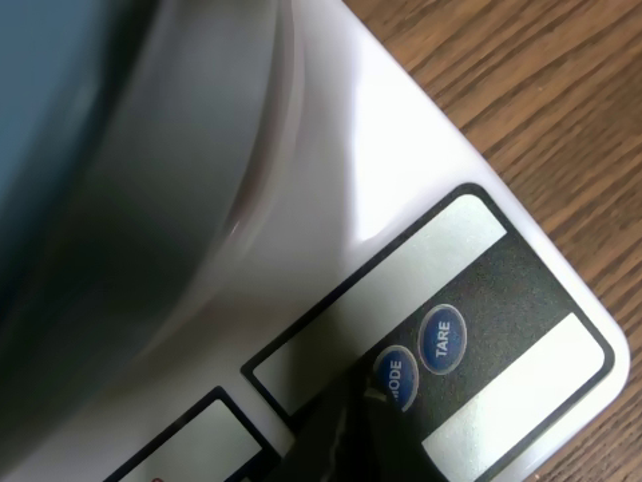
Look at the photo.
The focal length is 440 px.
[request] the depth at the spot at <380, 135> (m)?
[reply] The spot at <380, 135> sits about 0.100 meters away.
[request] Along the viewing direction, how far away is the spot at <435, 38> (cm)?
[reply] Approximately 12.4 centimeters.
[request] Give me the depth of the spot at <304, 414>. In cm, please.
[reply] Somewhere near 9.8 centimeters.
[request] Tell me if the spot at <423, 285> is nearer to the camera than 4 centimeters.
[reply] nope
